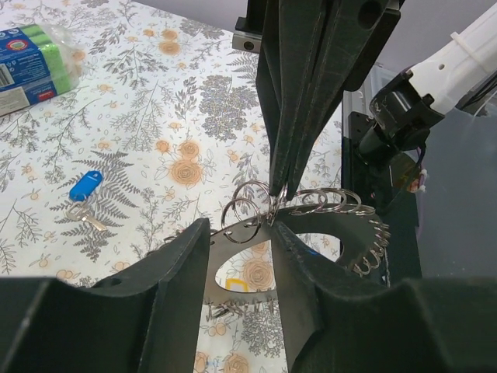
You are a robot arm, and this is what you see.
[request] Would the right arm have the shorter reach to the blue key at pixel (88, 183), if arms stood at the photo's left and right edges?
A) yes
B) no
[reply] B)
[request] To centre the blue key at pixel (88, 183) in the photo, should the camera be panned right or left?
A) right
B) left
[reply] B)
